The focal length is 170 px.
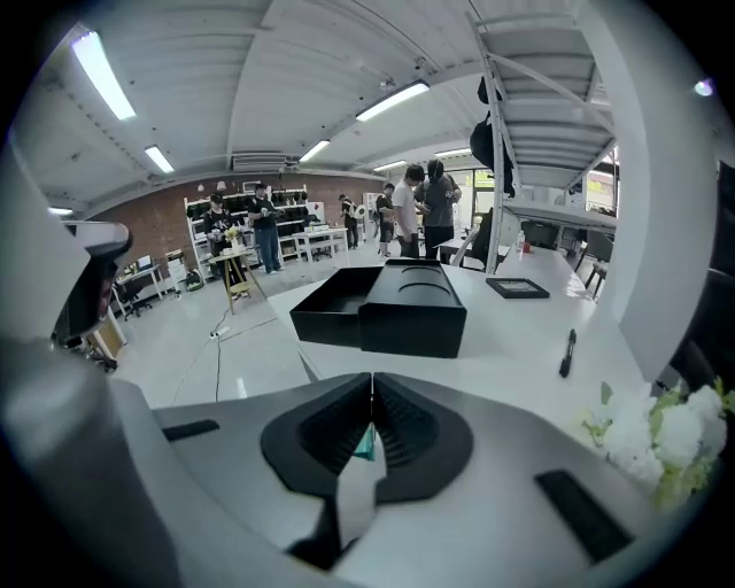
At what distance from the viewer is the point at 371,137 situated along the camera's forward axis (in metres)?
3.264

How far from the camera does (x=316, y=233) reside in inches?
97.94

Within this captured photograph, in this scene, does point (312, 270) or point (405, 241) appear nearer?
point (405, 241)

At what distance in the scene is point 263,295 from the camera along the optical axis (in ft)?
7.662

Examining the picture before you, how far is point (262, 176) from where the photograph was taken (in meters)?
3.679

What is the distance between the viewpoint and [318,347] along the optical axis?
10.27 inches

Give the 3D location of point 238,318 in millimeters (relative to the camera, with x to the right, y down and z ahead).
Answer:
(-1624, 367, 1777)

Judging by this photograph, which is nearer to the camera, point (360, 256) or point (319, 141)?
point (319, 141)

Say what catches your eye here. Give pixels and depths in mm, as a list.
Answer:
- box [385, 308]: 215 mm

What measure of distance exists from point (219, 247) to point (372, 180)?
17.522 feet

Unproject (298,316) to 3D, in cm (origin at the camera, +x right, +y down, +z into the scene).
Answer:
(-11.5, 4.3, 25.4)

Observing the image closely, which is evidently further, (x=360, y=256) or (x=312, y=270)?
(x=360, y=256)

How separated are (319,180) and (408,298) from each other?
567.4cm

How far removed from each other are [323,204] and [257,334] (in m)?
4.540

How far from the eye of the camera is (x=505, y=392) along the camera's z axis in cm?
15.8

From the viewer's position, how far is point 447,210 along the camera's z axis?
184.9 cm

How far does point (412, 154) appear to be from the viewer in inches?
154.12

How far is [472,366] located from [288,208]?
201.70 inches
